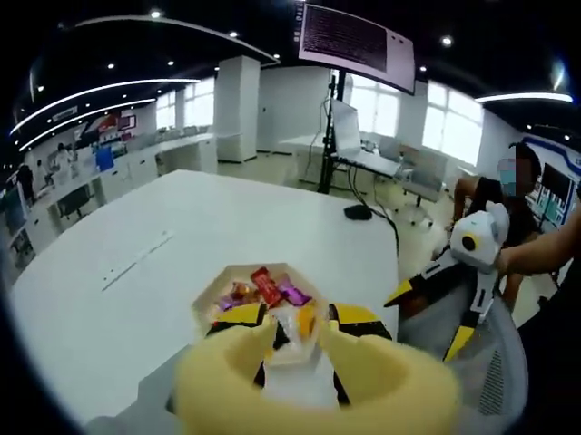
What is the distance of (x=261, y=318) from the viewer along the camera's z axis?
9.3cm

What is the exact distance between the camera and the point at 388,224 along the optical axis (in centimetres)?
57.4

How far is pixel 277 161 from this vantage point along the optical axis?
4.17m

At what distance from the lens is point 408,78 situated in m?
0.59

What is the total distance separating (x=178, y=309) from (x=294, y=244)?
0.981ft

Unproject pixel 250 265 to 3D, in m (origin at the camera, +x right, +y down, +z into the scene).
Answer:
(-0.090, 0.084, 0.340)

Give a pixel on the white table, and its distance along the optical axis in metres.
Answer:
[200, 227], 0.488 metres

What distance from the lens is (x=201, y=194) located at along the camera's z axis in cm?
67.7

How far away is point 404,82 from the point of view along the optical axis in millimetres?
602

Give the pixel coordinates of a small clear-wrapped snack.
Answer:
[288, 320]

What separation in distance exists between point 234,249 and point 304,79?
4701 millimetres

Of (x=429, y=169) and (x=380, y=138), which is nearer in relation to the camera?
(x=429, y=169)

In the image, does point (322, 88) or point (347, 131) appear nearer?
point (347, 131)

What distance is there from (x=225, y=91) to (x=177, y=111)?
103.16 inches

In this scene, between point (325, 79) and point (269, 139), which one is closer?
point (325, 79)

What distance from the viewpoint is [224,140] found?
3.75 m

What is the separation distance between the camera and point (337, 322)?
0.276 feet

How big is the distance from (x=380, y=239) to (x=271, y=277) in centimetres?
32.3

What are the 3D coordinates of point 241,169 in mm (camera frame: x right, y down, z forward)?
(-1117, -1017, 3562)
